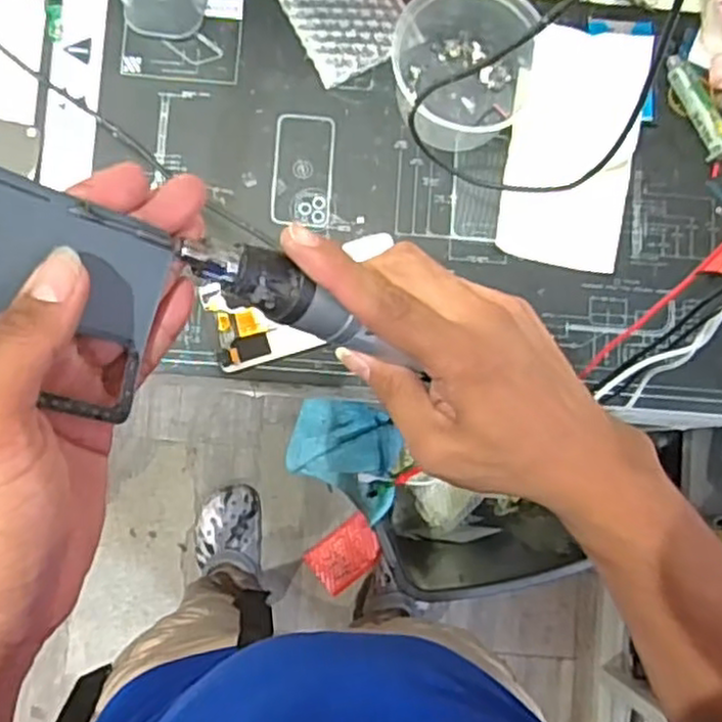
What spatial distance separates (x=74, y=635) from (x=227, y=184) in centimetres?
98.6

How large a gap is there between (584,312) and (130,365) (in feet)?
1.385

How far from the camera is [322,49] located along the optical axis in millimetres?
598

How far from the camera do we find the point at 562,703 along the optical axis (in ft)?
4.163

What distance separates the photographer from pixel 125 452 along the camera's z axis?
4.339ft

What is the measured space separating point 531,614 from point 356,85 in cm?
99.7

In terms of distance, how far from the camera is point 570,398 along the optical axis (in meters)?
0.331

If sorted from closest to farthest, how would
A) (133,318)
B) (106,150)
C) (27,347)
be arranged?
(27,347), (133,318), (106,150)

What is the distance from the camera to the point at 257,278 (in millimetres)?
286

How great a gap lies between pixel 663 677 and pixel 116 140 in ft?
1.716

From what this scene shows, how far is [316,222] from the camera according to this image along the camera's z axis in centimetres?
59.2

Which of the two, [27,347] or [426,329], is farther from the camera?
[426,329]

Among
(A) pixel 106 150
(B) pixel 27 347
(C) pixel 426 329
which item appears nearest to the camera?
(B) pixel 27 347

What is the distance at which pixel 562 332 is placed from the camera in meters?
0.597

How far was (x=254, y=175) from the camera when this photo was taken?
1.936 feet

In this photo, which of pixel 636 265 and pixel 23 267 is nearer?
pixel 23 267

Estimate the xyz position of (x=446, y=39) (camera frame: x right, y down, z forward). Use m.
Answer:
(0.069, -0.261, 0.608)

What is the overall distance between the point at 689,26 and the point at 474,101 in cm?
20.4

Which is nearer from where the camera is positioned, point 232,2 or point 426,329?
point 426,329

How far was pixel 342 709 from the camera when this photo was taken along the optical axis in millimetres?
294

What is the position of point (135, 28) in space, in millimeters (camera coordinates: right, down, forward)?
(-181, -267, 595)

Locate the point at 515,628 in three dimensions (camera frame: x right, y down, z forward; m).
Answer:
(0.275, 0.476, 1.296)

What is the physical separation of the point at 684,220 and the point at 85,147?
48.7cm
